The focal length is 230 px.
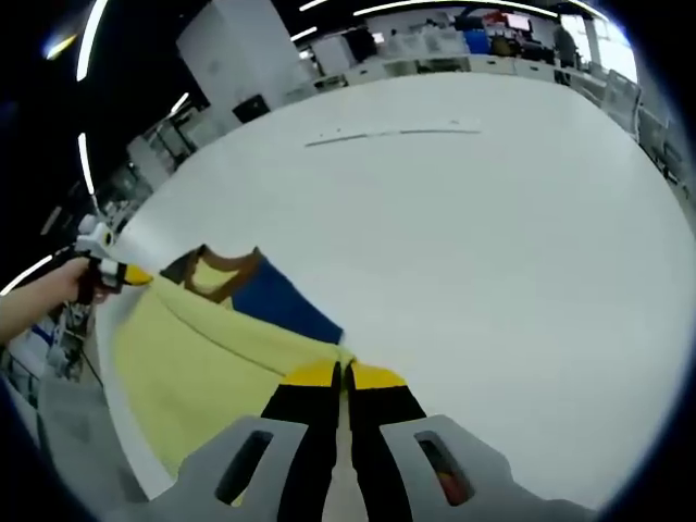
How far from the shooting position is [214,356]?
0.151 m

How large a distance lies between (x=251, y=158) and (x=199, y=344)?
1.471ft

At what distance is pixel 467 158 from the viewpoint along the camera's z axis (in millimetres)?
204

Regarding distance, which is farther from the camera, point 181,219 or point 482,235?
point 181,219

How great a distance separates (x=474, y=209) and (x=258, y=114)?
102.62 inches

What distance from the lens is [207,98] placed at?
223.5 cm

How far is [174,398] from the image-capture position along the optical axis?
133 millimetres

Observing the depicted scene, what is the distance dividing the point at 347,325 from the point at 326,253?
0.219ft

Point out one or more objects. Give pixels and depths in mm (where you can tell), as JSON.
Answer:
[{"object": "white table", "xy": [489, 239], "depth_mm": 139}, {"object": "white pillar", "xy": [234, 50]}, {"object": "brown collar", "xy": [223, 265], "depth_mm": 223}, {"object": "dark blue panel", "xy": [272, 299], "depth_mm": 166}]

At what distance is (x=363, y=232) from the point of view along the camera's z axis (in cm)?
18.6

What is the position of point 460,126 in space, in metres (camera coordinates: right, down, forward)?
(0.163, -0.189, 0.253)

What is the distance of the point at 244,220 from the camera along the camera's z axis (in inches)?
10.90

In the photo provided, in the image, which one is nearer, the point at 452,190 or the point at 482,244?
the point at 482,244

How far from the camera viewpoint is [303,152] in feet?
1.171

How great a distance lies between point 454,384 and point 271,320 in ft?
0.407

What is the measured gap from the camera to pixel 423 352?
0.369 ft

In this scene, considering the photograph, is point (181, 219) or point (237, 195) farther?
point (181, 219)

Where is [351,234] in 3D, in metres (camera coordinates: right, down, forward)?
(0.006, -0.023, 0.189)
